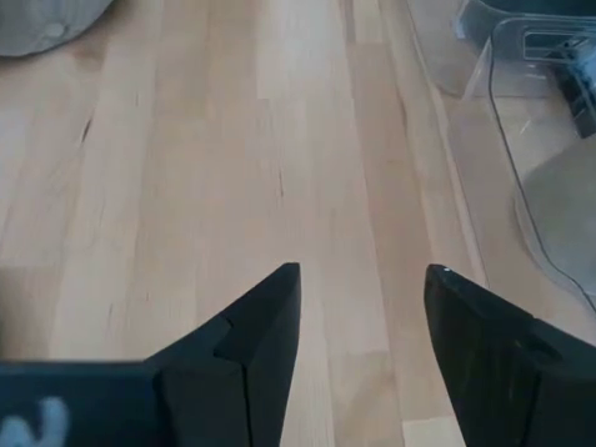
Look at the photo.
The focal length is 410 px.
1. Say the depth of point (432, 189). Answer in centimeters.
Around 36.0 cm
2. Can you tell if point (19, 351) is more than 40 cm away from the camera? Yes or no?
No
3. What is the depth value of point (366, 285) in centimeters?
Around 31.7 cm
